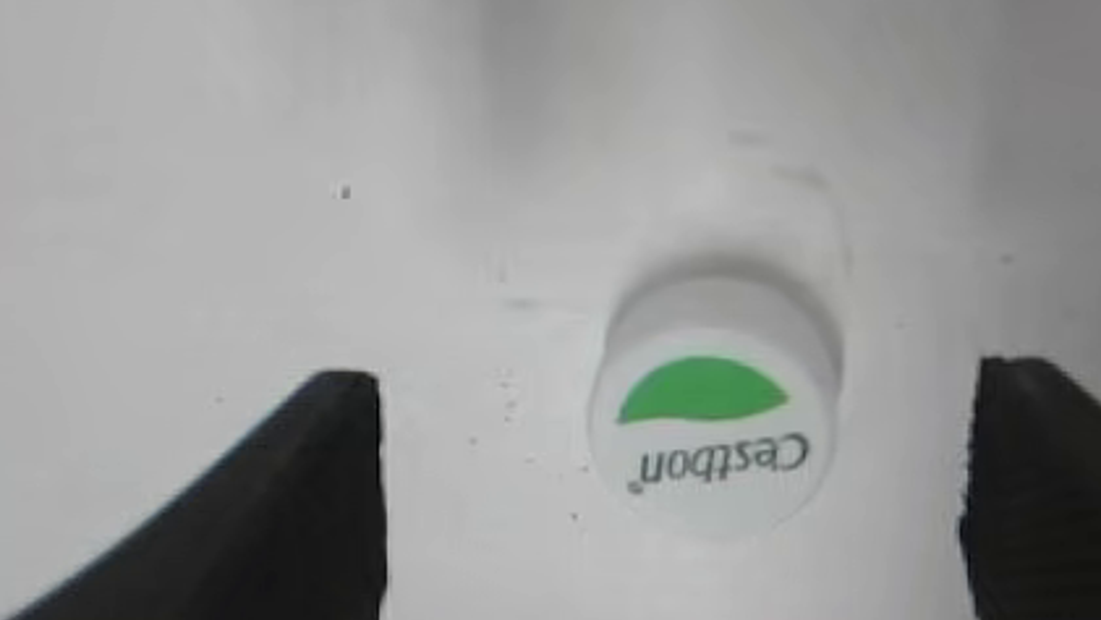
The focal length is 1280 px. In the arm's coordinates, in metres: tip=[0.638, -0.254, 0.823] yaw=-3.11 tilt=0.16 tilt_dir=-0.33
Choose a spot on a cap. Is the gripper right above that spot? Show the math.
Cap: at (712, 422)
Going straight down, the gripper lands at: (718, 298)
Error right in the image ≈ 0.000 m
Error up in the image ≈ -0.015 m
Image right, in the arm's axes = (cos(yaw), sin(yaw)) = (cos(-3.11), sin(-3.11)) = (-1.000, -0.032)
Image up, in the arm's axes = (-sin(yaw), cos(yaw)) = (0.032, -1.000)
Move = error right · image right + error up · image up = 0.000 · (-1.000, -0.032) + (-0.015) · (0.032, -1.000) = (0.000, 0.015) m
Target = tip + move = (0.638, -0.254) + (0.000, 0.015) = (0.638, -0.239) m
Distance to move = √(0.000² + 0.015²) = 0.015 m
Lined up (within 0.02 m)? 0.015 < 0.02, so yes
